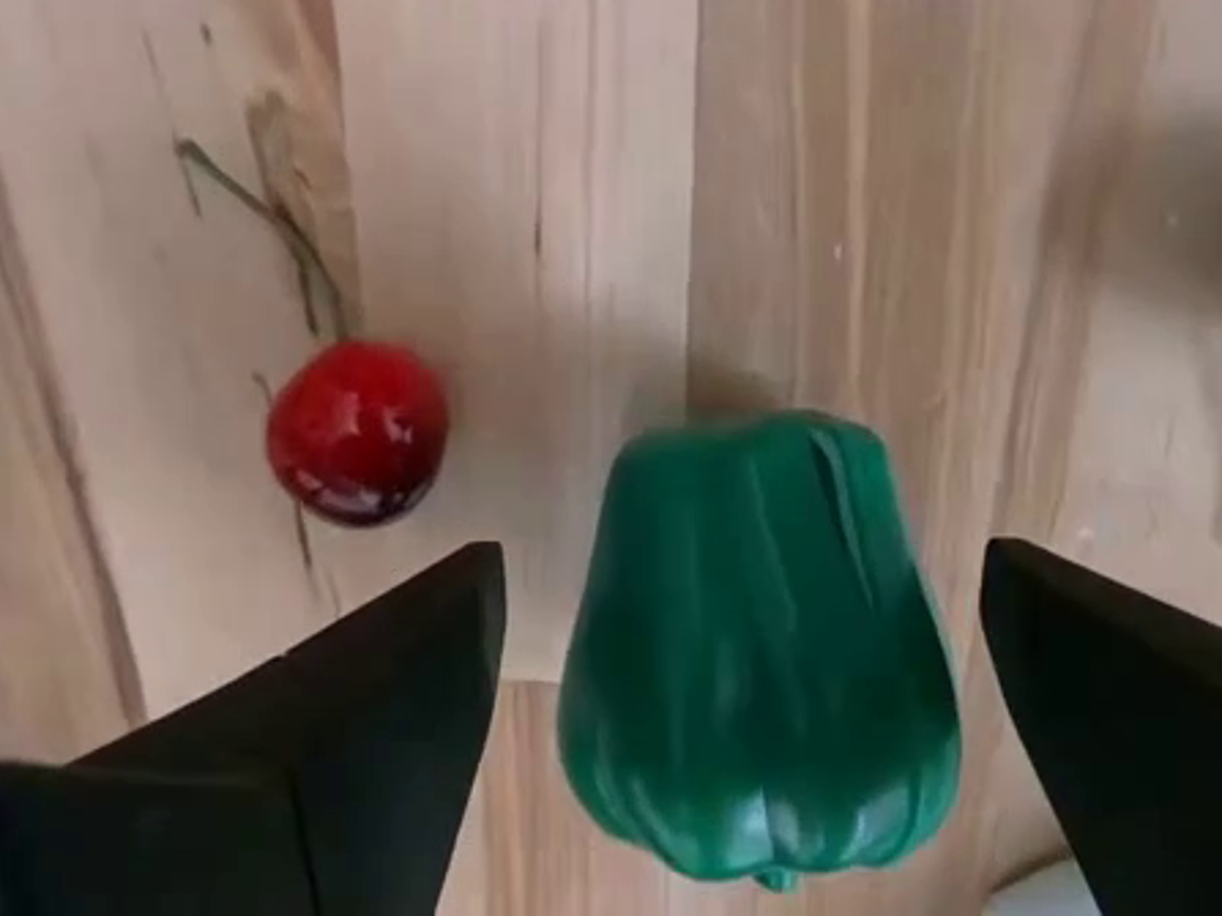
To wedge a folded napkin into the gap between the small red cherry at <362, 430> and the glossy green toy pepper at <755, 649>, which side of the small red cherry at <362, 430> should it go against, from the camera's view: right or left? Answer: right
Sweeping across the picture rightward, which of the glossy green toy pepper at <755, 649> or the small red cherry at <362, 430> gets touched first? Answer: the small red cherry
